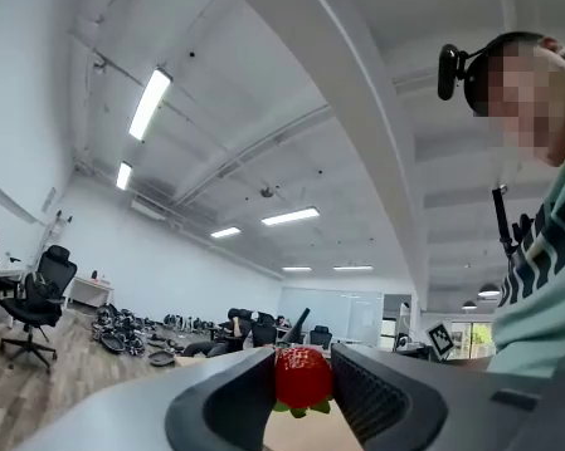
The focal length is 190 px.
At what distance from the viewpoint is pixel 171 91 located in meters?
2.112

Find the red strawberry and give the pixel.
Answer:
[305, 377]

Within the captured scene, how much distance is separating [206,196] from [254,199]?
4.392ft

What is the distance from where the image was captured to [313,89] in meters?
1.924

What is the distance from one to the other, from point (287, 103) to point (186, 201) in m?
3.862

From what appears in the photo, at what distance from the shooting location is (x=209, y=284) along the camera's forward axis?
18.822ft

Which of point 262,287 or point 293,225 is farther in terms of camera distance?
point 262,287

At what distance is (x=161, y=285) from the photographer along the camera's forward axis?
470.7 centimetres

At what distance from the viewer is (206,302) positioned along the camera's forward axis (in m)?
5.530

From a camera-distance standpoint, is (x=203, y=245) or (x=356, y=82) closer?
(x=356, y=82)

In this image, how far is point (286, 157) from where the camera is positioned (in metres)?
3.154

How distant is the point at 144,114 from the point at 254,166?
1.993m

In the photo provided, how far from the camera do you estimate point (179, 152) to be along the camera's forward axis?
129.15 inches

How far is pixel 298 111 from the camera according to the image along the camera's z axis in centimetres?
221.3

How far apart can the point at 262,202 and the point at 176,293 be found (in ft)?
11.736

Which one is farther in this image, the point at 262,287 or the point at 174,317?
the point at 262,287

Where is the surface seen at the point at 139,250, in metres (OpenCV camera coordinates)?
(-3.861, 0.575, 4.493)

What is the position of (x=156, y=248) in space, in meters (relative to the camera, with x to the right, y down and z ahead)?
(-3.534, 0.554, 4.855)
